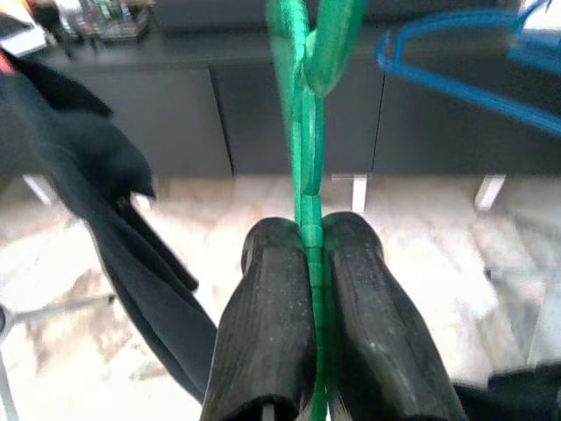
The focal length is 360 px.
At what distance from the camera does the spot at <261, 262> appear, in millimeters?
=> around 71 millimeters
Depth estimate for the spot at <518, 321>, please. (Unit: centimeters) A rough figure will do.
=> around 87 centimeters
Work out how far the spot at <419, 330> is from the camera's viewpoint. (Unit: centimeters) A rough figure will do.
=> around 6 centimeters
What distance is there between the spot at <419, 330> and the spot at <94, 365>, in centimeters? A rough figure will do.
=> around 104 centimeters
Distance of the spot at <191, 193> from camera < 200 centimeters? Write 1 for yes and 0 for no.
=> 1
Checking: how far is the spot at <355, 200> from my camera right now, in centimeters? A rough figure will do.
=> around 112 centimeters
